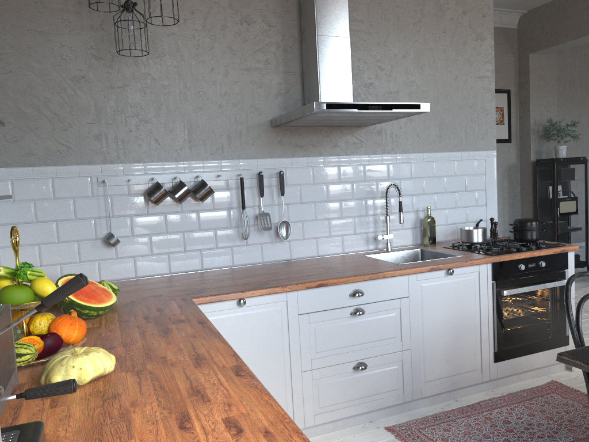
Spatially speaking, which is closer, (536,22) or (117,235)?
(117,235)

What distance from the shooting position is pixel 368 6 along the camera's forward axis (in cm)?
348

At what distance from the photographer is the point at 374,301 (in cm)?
277

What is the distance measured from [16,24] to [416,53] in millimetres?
2500

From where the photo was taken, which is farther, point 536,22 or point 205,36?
point 536,22

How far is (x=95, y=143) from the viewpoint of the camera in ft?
9.40

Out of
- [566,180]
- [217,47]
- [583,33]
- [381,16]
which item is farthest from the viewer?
[566,180]

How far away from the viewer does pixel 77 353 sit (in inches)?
55.1

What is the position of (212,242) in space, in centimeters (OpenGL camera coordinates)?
(-63, -13, -311)

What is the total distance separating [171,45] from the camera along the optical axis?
9.82ft

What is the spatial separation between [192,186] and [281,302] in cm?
96

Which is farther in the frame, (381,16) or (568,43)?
(568,43)

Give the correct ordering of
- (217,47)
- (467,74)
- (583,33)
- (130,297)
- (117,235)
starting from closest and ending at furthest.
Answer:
(130,297) < (117,235) < (217,47) < (467,74) < (583,33)

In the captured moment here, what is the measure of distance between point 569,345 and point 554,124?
3.61 metres

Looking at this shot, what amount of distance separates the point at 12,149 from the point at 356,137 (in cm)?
206

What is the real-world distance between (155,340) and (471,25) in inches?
129

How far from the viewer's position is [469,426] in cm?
274

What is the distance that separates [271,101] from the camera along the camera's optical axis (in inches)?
128

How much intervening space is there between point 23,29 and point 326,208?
2.00 meters

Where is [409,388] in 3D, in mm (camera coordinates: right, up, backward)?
(529, -951, -2890)

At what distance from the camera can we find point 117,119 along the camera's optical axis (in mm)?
2903

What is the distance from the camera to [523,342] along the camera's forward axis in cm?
319

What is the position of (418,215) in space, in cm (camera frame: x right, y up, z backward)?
(74, 4, -368)
